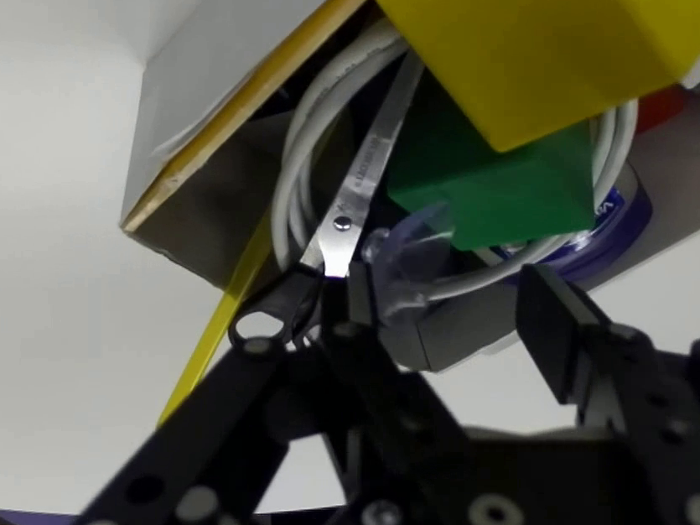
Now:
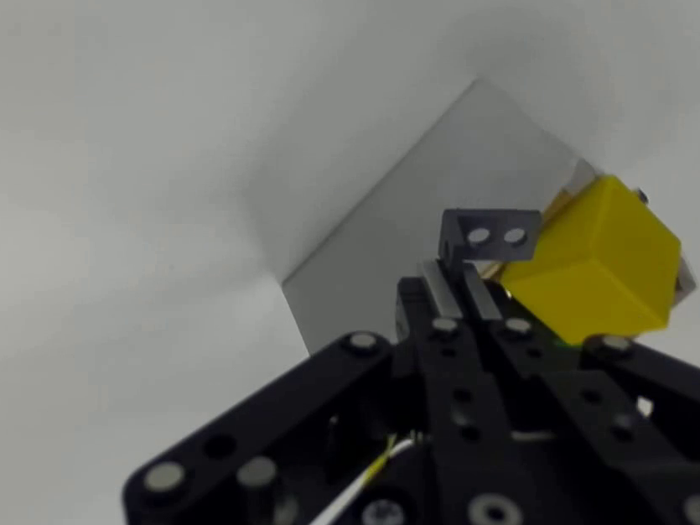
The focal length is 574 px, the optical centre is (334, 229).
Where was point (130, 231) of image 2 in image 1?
out of view
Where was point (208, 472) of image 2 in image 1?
on the gripper
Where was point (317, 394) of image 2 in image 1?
on the gripper
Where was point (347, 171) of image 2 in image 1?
out of view
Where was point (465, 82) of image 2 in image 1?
out of view
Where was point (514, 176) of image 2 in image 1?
out of view
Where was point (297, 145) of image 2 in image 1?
out of view
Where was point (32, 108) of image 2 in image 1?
out of view
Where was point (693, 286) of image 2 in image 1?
out of view
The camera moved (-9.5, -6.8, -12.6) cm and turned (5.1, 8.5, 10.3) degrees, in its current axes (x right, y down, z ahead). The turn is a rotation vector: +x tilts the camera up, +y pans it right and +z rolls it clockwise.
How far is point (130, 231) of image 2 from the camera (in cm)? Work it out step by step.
Same point in image 1: out of view, so can't triangulate
Estimated depth ≈ 29.9 cm
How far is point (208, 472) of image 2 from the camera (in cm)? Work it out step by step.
Same point in image 1: it moves with the camera, so can't triangulate
Estimated depth ≈ 8.5 cm
